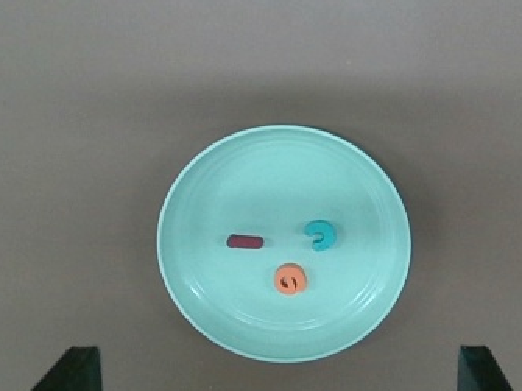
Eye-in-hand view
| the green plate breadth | 19.7 cm. |
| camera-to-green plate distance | 48.0 cm. |
